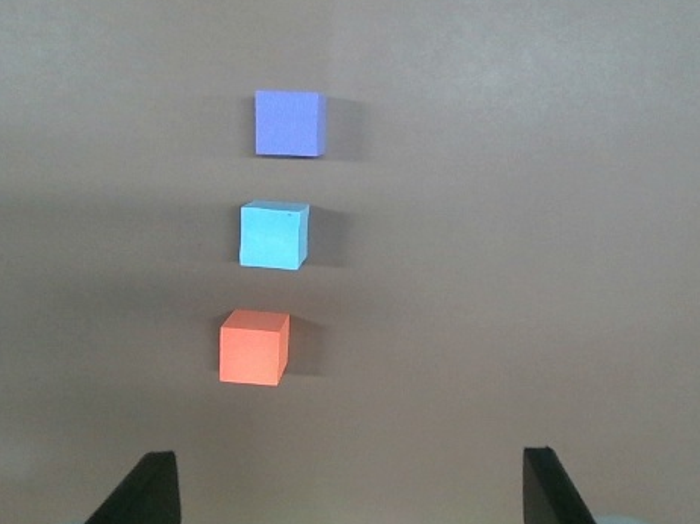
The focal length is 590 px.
**Is the width of the blue block @ <273, 224> greater than 3 inches?
A. Yes B. No**
B

**Considering only the image's vertical axis, to reach the orange block @ <253, 335>, which way does the blue block @ <273, 224> need to move?
A. down B. up**
A

**In terms of width, is the orange block @ <253, 335> smaller than 1.3 inches?
A. Yes B. No**
B

